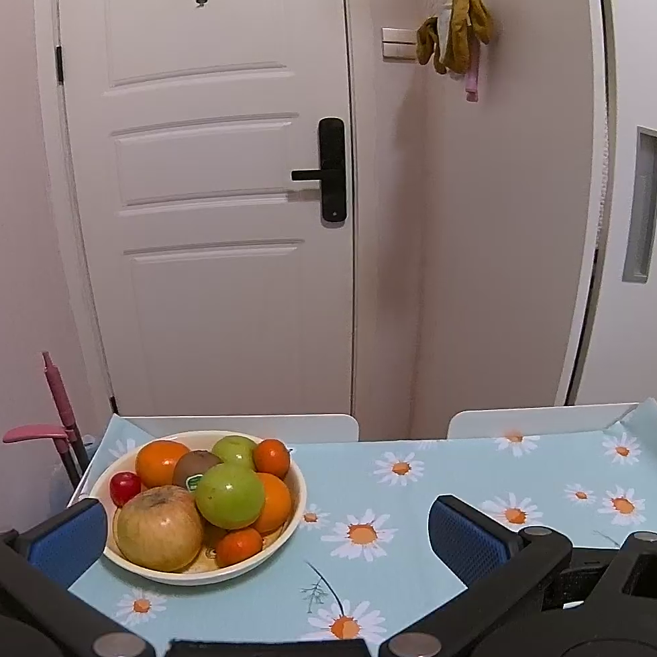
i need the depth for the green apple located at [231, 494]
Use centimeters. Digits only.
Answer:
37.4
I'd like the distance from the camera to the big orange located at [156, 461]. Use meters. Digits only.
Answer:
0.460
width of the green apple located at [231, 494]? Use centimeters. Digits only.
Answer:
5.3
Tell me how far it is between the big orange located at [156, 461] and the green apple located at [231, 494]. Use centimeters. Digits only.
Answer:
11.6
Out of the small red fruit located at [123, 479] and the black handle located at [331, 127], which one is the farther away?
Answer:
black handle
